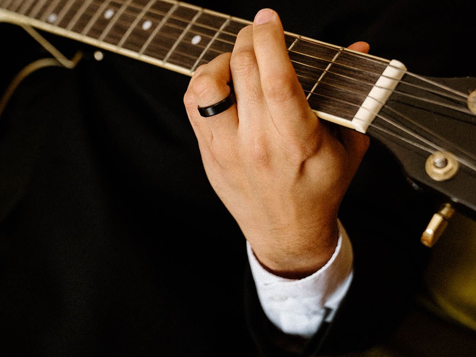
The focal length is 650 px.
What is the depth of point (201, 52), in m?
0.54
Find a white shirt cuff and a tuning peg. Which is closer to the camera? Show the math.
White shirt cuff: at (304, 291), depth ~ 53.0 cm
Tuning peg: at (438, 225), depth ~ 41.2 cm
Comparison: 41.2 < 53.0
Closer: tuning peg
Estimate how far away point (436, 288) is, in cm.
64.4
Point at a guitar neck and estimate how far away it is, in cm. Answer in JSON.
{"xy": [174, 33], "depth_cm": 56.7}
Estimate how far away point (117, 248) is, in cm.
66.1
